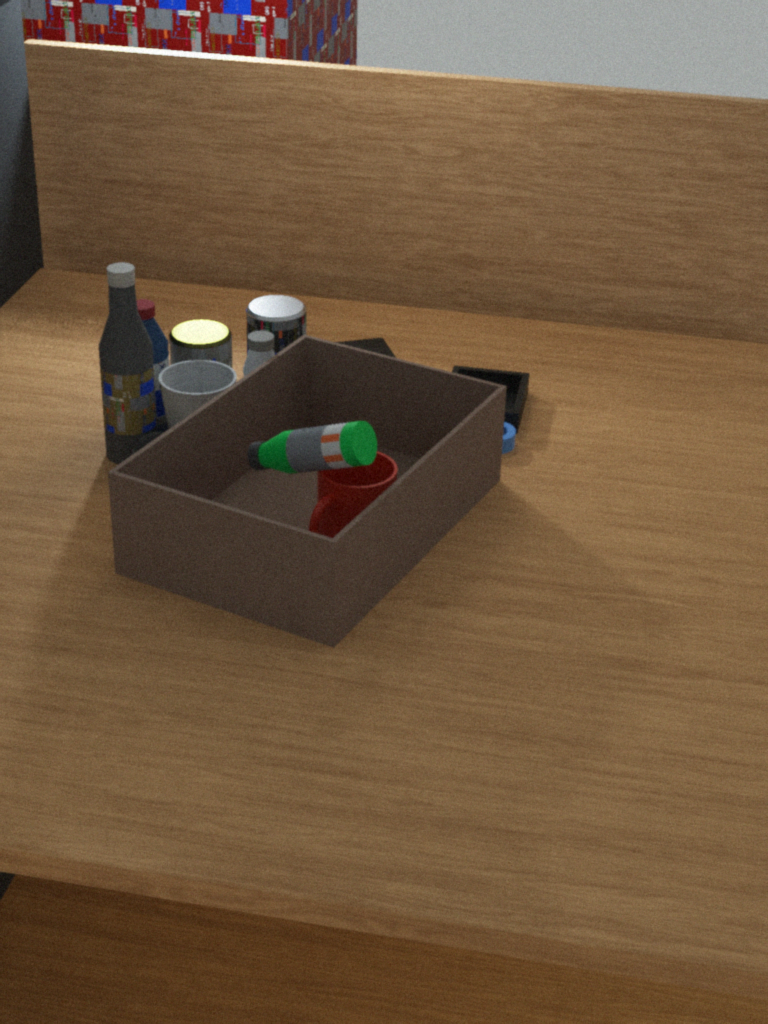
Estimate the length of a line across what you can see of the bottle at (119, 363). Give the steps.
Actual size ≈ 5.7 cm
Edge pixels: (100, 365), (152, 361)
Size in the image = √((152 - 100)² + (365 - 361)²) = 52 px
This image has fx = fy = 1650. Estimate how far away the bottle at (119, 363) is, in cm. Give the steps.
Distance from the camera = focal length × actual size / size in the image = 1650 × 5.7 / 52 = 180.9 cm
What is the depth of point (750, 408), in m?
2.057
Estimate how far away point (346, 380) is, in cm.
192.3
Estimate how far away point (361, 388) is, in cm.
191.7
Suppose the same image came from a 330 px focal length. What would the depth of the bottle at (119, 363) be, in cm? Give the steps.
Distance from the camera = focal length × actual size / size in the image = 330 × 5.7 / 52 = 36.2 cm
